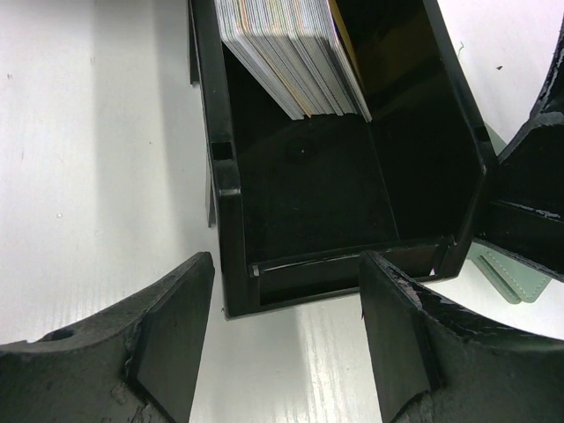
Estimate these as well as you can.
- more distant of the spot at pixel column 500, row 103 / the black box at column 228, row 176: The spot at pixel column 500, row 103.
